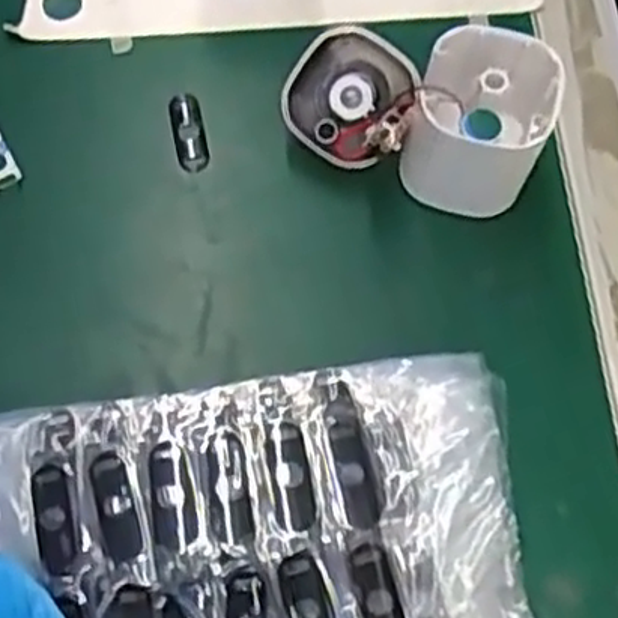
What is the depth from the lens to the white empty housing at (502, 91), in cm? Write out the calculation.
Edge pixels: (514, 30), (453, 215)
Real size across the view ≈ 8.2 cm
Size in the image = √((514 - 453)² + (215 - 30)²) = 195 px
Focal length ≈ 1000 px
Distance from the camera = focal length × real size / size in the image = 1000 × 8.2 / 195 = 42.1 cm
